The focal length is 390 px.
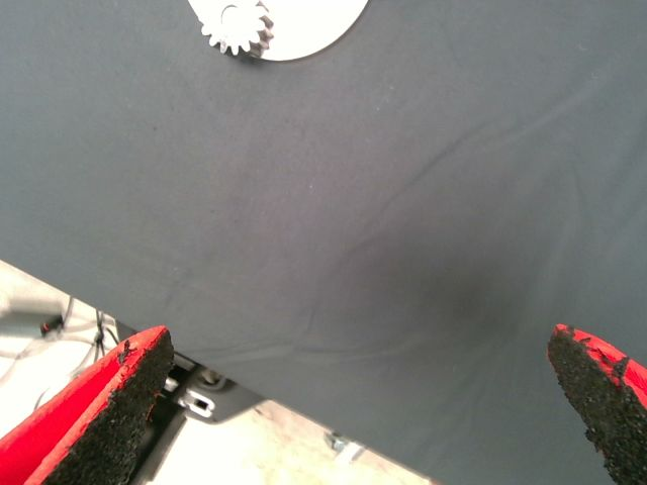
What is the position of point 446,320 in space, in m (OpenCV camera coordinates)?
(0.098, 0.070, 0.325)

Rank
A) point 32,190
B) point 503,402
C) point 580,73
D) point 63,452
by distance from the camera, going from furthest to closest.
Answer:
point 503,402 → point 32,190 → point 580,73 → point 63,452

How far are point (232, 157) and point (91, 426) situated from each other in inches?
9.86

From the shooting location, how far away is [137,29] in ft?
0.89

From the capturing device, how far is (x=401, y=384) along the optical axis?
1.145ft

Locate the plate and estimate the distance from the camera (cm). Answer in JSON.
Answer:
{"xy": [313, 26], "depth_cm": 25.6}

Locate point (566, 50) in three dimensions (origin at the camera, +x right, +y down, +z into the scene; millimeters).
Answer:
(153, -121, 248)

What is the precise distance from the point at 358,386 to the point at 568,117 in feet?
0.90

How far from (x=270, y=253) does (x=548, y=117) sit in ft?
0.75

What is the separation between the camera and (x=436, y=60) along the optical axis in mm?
260

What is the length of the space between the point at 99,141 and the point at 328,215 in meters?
0.19

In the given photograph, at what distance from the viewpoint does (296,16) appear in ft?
0.84

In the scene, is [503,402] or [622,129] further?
[503,402]

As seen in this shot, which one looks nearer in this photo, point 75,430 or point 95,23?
point 75,430

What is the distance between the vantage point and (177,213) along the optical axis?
314 millimetres

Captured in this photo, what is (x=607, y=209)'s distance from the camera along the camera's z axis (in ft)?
0.94

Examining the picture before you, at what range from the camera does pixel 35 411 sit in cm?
6.7

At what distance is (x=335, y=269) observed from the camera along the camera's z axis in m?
0.32
